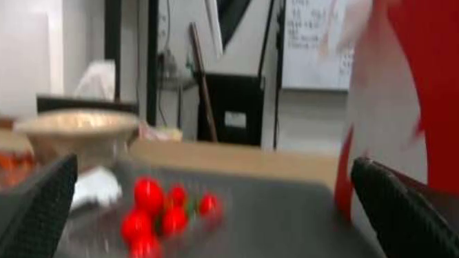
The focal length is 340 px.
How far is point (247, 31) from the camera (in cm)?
276.3
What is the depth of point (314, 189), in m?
0.577
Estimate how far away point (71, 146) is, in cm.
51.2
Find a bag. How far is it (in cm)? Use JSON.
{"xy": [431, 13], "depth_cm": 27.1}
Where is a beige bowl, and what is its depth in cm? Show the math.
Location: (98, 136)
Edges: (29, 140), (129, 140)
Apparent size = 129 − 29 = 100 px
Actual size ≈ 15.5 cm
Depth = focal length × actual size / apparent size = 340 × 15.5 / 100 = 52.7 cm
